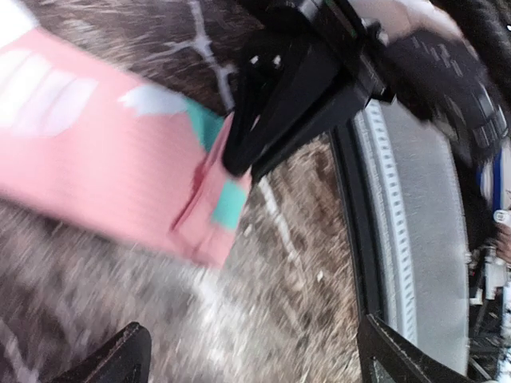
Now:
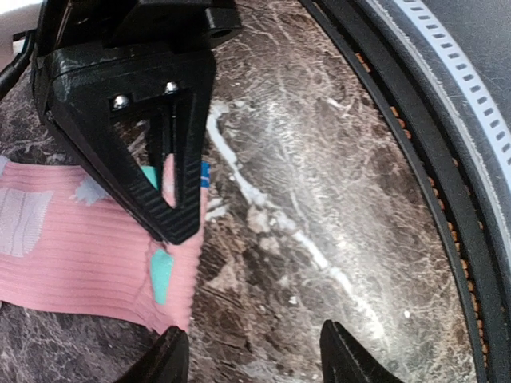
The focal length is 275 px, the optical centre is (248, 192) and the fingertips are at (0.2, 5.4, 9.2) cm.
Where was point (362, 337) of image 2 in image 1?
[291, 283]
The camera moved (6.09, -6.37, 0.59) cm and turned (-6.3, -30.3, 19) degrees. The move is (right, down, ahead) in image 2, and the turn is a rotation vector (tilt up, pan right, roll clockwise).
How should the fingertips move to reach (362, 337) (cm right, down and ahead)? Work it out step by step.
Match in image 1: (291, 283)
Lens distortion: too large to triangulate
Depth ≈ 12.8 cm
Right of the camera ≈ 6.3 cm
Down from the camera ≈ 8.0 cm
Offset = (right, down, depth) − fingertips = (6.3, 8.0, 12.8) − (0.2, 5.4, 9.2) = (6.1, 2.6, 3.6) cm
Between the fingers? no
